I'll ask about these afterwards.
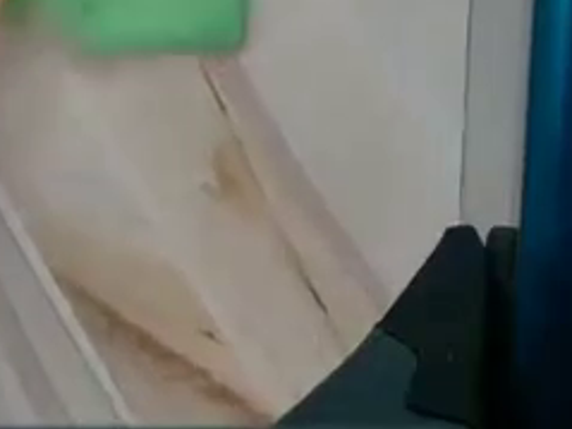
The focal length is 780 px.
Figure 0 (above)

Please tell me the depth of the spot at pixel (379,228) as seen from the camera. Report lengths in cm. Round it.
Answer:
21
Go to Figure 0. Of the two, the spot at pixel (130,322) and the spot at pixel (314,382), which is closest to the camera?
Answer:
spot at pixel (314,382)
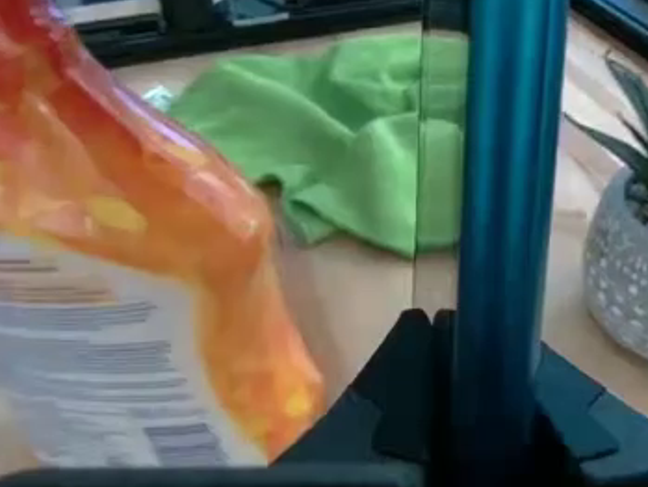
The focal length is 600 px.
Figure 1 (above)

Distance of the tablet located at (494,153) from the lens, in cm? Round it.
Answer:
6
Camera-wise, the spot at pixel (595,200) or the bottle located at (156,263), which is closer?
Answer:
bottle located at (156,263)
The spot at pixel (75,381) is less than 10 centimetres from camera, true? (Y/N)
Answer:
N.
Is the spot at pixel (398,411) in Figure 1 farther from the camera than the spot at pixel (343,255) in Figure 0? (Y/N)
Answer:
N.
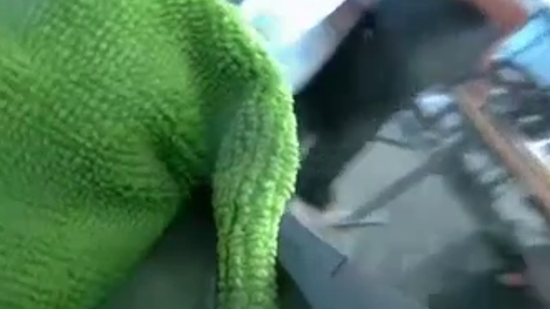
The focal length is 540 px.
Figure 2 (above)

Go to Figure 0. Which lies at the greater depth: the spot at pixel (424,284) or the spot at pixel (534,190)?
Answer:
spot at pixel (424,284)
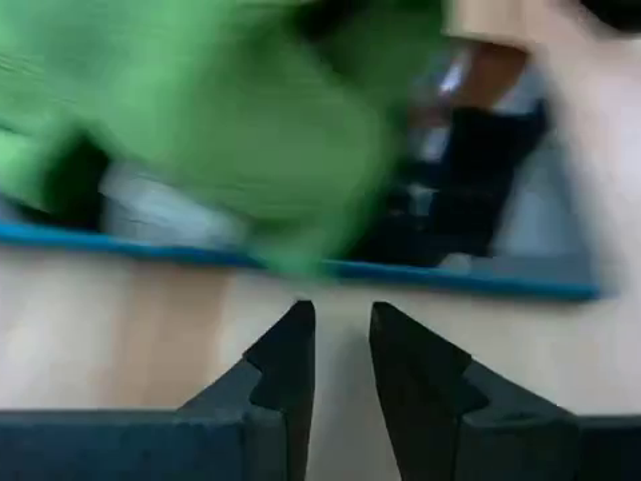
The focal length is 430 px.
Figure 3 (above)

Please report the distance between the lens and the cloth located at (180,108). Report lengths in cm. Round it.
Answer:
8
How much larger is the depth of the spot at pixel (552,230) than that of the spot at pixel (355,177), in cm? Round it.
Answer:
4
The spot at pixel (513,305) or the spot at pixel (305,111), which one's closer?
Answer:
spot at pixel (305,111)
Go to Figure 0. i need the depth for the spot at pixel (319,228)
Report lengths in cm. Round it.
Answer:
22
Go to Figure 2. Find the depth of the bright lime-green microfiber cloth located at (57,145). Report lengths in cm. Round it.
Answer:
9
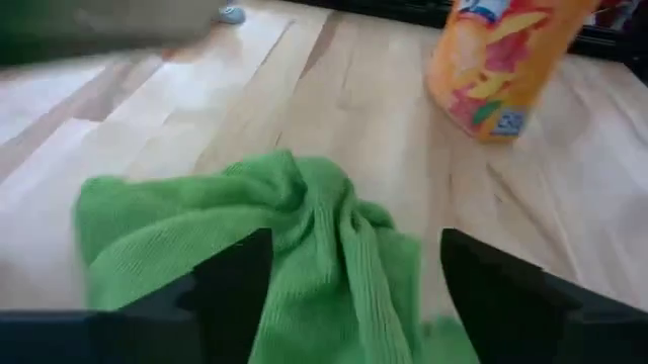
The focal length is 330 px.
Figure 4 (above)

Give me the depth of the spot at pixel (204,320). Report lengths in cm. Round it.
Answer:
6
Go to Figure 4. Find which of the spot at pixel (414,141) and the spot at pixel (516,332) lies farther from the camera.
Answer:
spot at pixel (414,141)
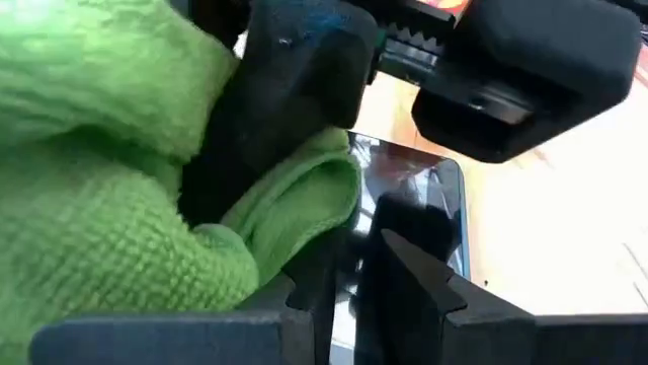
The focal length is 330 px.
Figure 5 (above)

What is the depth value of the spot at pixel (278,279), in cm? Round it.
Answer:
7
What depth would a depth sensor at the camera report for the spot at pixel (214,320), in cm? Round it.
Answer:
3
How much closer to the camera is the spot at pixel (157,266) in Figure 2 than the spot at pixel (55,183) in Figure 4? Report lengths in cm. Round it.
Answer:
18
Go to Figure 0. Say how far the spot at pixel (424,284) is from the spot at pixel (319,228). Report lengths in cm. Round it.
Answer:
13
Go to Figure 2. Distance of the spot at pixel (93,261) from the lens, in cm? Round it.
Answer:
9
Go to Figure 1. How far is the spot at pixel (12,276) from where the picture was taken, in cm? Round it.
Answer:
17
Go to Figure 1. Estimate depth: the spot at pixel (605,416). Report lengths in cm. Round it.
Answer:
6
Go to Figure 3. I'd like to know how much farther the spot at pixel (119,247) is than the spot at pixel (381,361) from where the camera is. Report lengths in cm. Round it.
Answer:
3
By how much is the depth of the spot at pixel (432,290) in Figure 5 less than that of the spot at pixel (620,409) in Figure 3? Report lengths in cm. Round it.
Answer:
5
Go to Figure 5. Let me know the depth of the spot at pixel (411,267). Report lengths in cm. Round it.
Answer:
8
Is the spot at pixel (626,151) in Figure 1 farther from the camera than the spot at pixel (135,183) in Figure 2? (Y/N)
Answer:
Y.
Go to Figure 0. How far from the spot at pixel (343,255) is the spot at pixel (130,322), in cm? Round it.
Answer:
8
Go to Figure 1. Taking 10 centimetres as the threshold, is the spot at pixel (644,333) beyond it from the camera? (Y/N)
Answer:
Y.
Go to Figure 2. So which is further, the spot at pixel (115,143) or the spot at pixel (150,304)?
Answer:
spot at pixel (115,143)
